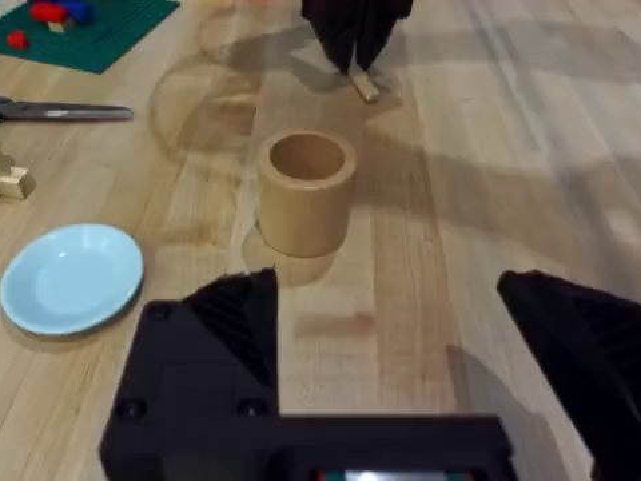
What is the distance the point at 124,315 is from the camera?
26.4 centimetres

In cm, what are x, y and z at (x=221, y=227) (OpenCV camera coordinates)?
(-6.5, -0.8, 31.5)

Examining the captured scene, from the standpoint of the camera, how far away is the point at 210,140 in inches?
14.79

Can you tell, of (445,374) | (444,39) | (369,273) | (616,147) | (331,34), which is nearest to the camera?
(445,374)

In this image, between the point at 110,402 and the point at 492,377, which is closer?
the point at 110,402

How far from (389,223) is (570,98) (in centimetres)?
23.9

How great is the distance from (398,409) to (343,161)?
0.137 m

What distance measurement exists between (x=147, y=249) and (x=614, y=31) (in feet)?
1.761

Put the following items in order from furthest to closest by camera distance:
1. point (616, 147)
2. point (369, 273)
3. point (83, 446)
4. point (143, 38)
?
point (143, 38)
point (616, 147)
point (369, 273)
point (83, 446)

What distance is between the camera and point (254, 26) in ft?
1.683

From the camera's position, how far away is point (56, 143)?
362 millimetres

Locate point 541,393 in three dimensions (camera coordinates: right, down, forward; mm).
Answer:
(110, 77, 253)

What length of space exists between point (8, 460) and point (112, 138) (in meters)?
0.243

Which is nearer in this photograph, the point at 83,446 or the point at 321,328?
the point at 83,446

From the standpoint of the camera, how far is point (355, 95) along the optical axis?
43.3 centimetres

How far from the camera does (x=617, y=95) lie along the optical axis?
0.457m

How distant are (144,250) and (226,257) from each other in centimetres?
5.2

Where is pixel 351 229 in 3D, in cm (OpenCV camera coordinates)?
(2.0, -0.7, 32.3)

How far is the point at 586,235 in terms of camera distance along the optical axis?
13.15 inches

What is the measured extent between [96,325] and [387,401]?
15.5 cm

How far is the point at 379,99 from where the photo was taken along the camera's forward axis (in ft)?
1.411

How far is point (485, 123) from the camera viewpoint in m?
0.415
